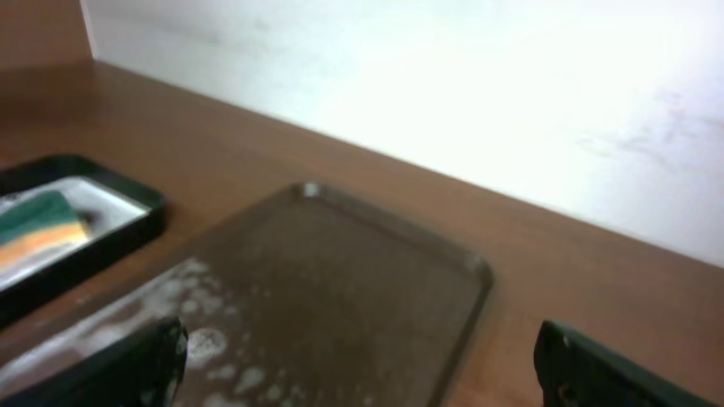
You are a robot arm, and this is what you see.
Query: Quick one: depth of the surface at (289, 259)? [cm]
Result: It's 42.3 cm away.
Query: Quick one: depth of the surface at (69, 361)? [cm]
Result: It's 28.7 cm away.
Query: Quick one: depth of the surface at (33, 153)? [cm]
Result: It's 52.9 cm away.
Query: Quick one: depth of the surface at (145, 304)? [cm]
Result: It's 34.1 cm away.
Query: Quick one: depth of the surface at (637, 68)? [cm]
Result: It's 48.4 cm away.
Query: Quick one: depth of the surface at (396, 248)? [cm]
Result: It's 47.1 cm away.
